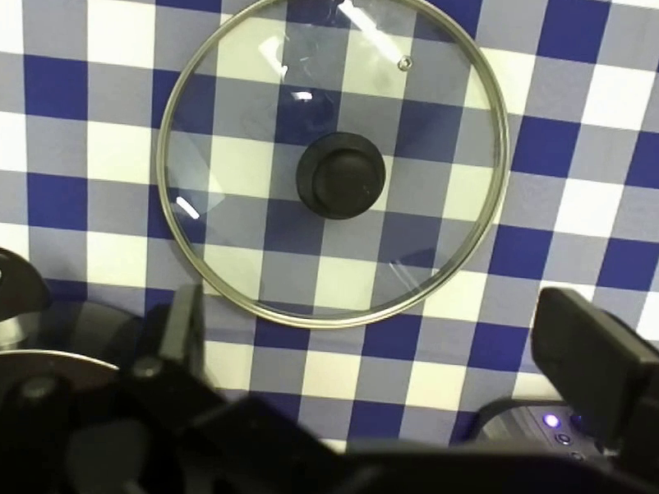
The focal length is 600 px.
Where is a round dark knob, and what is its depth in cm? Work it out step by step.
Position in the image: (341, 173)
Endpoints: (297, 175), (384, 175)
Span in pixels = 384 - 297 = 87 px
True span ≈ 5.7 cm
Depth = focal length * true span / span in pixels = 600 * 5.7 / 87 = 39.3 cm
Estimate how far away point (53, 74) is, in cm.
41.7
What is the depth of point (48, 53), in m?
0.413
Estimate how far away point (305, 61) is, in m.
0.415
